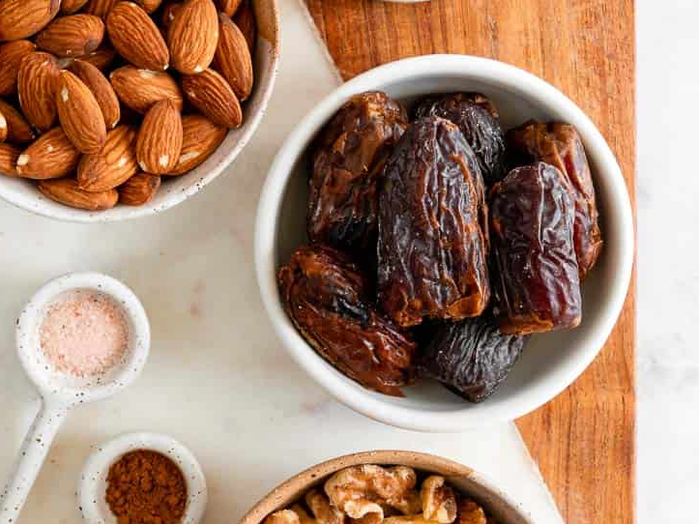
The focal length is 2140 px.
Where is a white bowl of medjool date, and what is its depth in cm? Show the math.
Pixel: (443, 241)
Opposite edges: (269, 314), (621, 171)
Size in pixels = √((621 − 269)² + (314 − 171)²) = 380 px
True size ≈ 11.2 cm
Depth = focal length × true size ÷ size in pixels = 2140 × 11.2 ÷ 380 = 63.1 cm
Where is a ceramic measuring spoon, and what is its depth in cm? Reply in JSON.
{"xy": [49, 413], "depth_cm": 67.5}
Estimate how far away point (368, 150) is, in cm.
62.9
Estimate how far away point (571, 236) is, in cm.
62.4
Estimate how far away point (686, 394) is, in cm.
73.7
